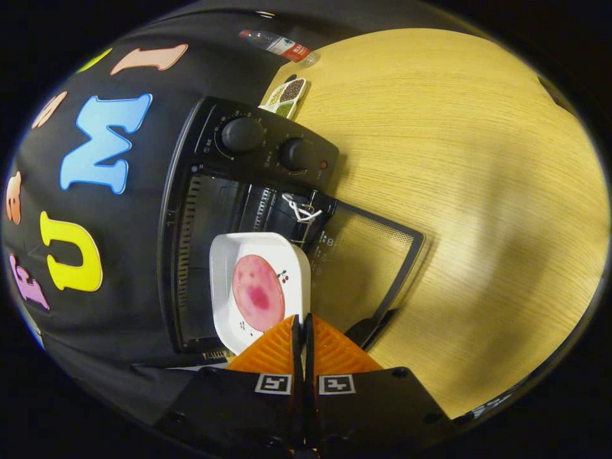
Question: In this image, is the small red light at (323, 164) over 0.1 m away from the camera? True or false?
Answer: True.

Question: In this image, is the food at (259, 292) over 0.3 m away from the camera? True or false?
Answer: False.

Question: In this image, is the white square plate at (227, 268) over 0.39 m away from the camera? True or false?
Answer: False.

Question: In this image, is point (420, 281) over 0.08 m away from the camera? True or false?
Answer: True.

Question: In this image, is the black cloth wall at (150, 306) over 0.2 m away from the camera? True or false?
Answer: True.

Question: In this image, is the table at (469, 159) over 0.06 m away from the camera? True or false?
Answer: True.

